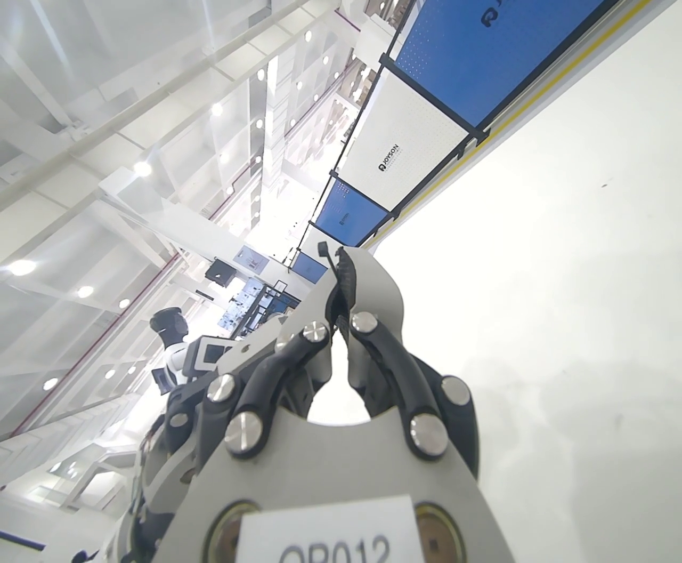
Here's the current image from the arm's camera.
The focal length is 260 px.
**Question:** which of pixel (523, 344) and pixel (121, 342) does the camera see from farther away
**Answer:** pixel (121, 342)

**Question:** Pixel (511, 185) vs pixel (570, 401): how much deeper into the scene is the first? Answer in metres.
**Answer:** approx. 0.16 metres

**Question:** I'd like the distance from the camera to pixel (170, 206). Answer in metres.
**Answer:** approx. 5.00 metres

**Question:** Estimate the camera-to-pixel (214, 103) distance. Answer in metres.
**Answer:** approx. 5.27 metres

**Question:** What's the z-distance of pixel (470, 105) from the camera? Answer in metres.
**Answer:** approx. 1.92 metres

